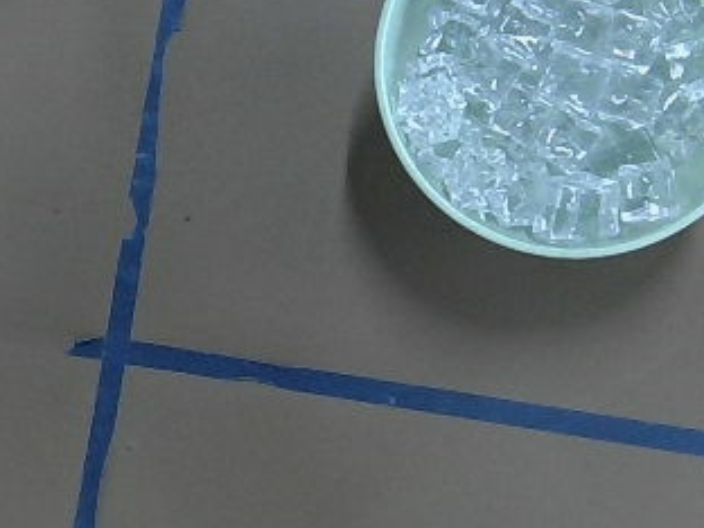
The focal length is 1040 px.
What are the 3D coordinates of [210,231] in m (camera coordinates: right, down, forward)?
(-0.057, -0.013, 0.420)

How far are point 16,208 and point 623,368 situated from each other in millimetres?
252

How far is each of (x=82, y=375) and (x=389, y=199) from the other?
0.143 meters

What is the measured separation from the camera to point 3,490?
0.415 m

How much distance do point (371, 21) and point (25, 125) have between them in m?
0.148

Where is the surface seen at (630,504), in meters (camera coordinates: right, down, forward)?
(0.107, 0.093, 0.409)

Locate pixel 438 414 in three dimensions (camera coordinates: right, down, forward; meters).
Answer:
(0.034, 0.059, 0.413)

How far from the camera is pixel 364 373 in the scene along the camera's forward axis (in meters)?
0.415

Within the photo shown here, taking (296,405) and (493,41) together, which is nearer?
(493,41)

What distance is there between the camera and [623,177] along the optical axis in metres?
0.380

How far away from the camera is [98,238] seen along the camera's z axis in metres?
0.421

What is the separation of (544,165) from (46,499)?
0.773 ft

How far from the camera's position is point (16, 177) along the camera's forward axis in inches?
16.68

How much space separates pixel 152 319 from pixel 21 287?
0.056 meters

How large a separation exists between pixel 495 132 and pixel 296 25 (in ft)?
0.322

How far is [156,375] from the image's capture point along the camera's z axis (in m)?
0.417

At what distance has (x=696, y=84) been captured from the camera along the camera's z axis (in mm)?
385

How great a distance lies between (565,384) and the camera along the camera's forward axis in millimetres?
413

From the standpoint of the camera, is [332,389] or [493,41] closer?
[493,41]

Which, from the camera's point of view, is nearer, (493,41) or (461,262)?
(493,41)

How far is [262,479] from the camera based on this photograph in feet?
1.354
